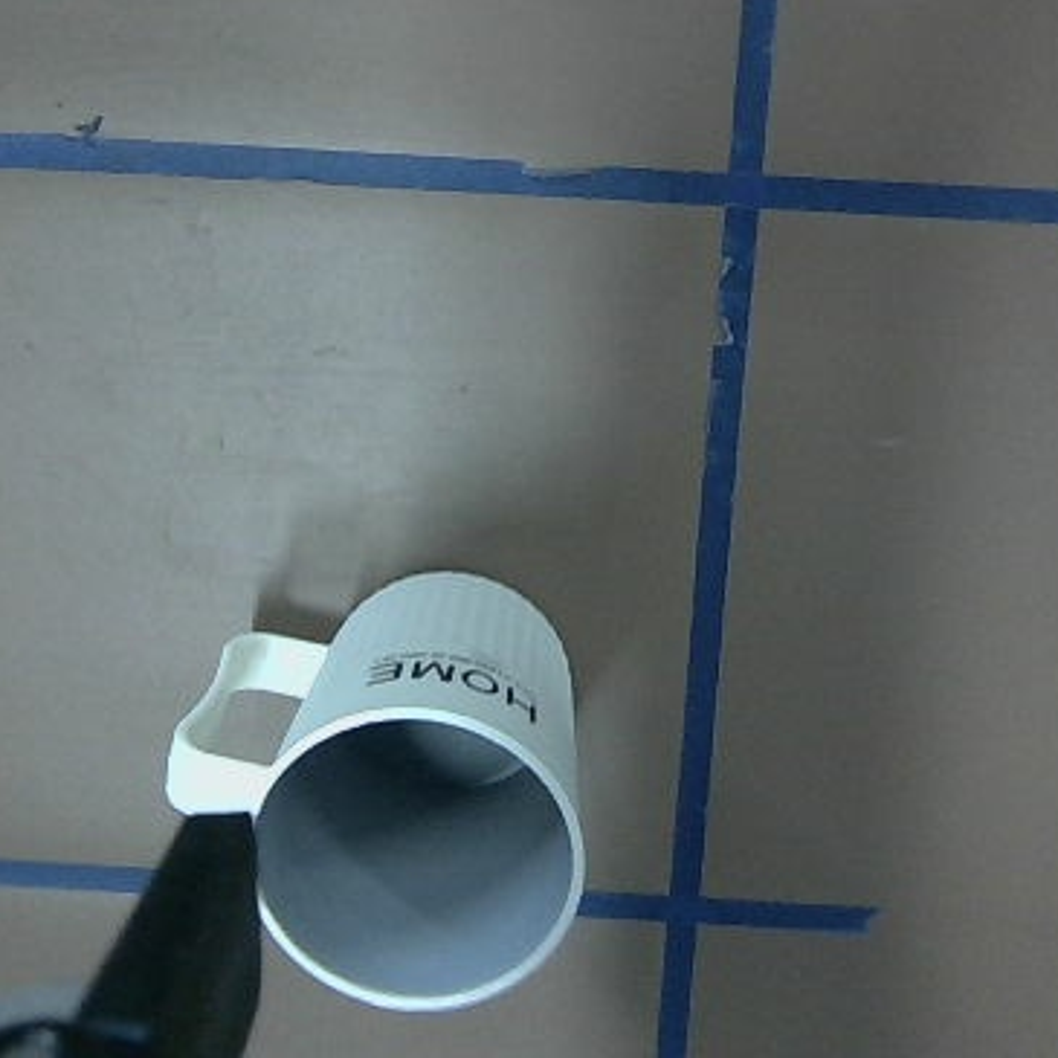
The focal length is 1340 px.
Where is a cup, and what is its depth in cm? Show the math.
Pixel: (476, 885)
Opposite edges: (336, 636), (463, 1003)
Size in the image = √((463 - 336)² + (1003 - 636)²) = 388 px
Actual size ≈ 10.4 cm
Depth = focal length · actual size / size in the image = 1340 · 10.4 / 388 = 35.9 cm
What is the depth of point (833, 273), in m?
0.393
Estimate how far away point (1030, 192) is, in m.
0.387
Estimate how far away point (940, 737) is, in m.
0.427
